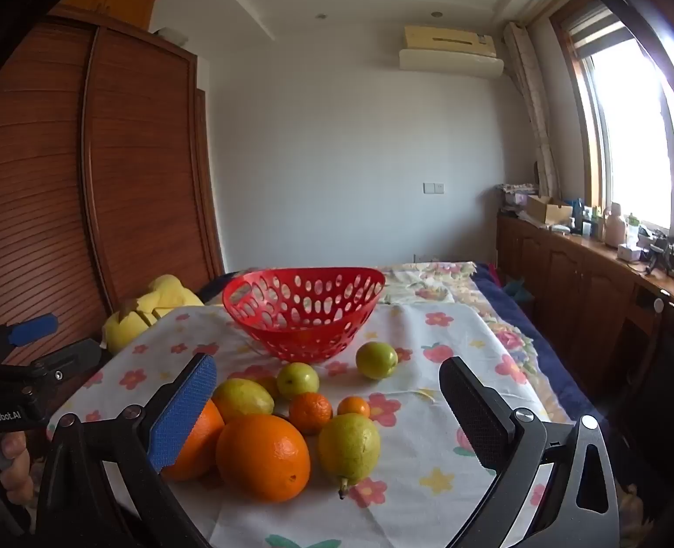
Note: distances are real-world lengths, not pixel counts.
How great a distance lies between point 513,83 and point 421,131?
42.43 inches

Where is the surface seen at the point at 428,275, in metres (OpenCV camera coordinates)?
(0.485, 0.007, 1.373)

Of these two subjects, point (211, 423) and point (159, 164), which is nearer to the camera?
point (211, 423)

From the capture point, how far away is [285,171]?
2.121 m

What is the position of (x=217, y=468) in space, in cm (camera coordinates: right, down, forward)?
(-11.8, 19.5, 19.8)

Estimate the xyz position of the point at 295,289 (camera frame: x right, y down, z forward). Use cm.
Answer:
(-7.8, 2.9, 49.8)

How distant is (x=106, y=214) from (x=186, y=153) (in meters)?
0.608

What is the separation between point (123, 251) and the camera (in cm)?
78.0

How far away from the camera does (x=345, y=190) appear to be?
2.115 m

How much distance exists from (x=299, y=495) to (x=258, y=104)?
8.177 feet

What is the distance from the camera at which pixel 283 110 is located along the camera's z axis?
1929 millimetres

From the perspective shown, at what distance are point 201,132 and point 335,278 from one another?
2.230 metres

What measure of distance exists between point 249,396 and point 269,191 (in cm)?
217.9

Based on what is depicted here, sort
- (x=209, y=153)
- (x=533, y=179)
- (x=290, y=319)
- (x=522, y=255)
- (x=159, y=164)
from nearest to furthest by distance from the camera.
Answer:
(x=290, y=319) → (x=159, y=164) → (x=522, y=255) → (x=533, y=179) → (x=209, y=153)

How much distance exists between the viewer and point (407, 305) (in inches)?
20.39

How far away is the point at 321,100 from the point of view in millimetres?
1867

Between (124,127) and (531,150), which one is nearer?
(124,127)

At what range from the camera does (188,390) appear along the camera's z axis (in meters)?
0.080

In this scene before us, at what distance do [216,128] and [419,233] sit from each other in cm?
204.7

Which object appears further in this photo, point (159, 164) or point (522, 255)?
point (522, 255)

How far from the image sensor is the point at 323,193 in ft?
7.042

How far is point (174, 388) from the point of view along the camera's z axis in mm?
74

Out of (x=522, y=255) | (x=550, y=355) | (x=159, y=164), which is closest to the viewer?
(x=550, y=355)
